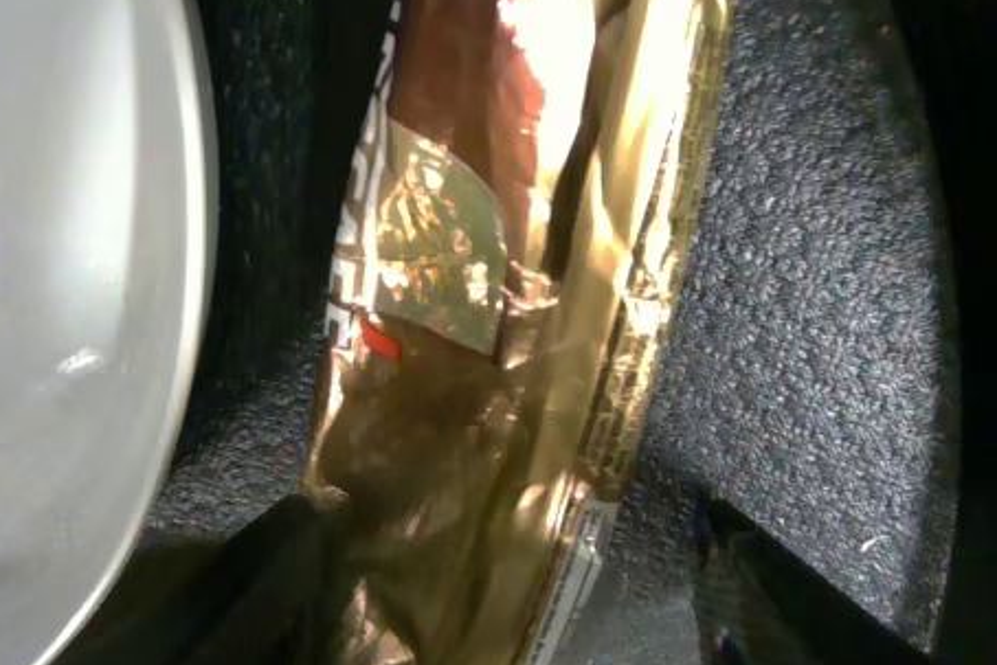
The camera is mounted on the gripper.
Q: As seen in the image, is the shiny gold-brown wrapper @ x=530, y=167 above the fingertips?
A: yes
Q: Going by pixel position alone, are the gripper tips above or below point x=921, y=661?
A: above
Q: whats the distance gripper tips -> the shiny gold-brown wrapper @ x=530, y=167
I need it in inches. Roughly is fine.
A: 2 inches
